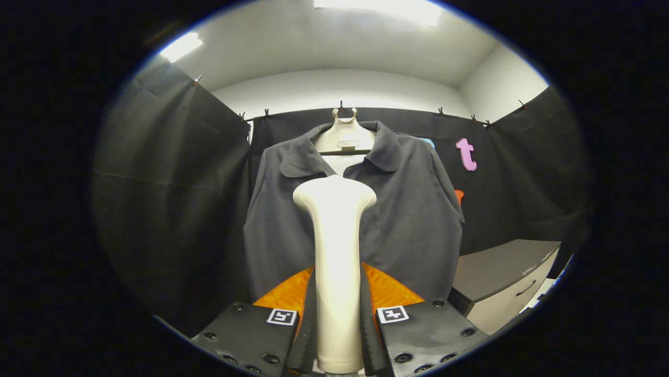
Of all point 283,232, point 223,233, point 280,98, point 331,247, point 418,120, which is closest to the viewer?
point 331,247

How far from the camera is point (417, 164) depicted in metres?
0.344

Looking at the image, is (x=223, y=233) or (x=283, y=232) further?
(x=223, y=233)

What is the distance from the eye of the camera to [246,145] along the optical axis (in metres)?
1.154

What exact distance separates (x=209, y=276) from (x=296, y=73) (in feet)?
9.272

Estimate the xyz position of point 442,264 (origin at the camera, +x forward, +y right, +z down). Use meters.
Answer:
(0.270, 0.207, 0.158)

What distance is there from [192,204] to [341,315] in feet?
2.640

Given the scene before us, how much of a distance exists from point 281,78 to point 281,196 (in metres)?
2.559

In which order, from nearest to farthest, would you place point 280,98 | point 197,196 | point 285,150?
1. point 285,150
2. point 197,196
3. point 280,98

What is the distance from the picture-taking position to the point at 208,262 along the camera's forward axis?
593 mm

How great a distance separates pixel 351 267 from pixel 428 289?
27.8 centimetres

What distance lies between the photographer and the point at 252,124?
123.8cm

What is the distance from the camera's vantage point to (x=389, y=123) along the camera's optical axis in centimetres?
110.8

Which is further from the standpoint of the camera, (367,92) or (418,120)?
(367,92)

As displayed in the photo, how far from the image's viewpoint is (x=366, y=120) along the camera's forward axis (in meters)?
1.129

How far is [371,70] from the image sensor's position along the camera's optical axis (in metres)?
1.830

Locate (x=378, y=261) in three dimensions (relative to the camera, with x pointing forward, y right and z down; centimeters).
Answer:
(29.1, 7.3, 14.0)

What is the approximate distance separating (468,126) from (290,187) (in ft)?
5.199

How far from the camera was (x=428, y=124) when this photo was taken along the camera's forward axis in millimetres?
1086

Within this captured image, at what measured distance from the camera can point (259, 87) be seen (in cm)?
180.1

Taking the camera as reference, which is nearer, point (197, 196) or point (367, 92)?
point (197, 196)

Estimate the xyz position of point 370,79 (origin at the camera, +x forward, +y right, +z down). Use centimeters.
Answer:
(178.9, 42.0, -179.7)

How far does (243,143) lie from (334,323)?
1381 mm
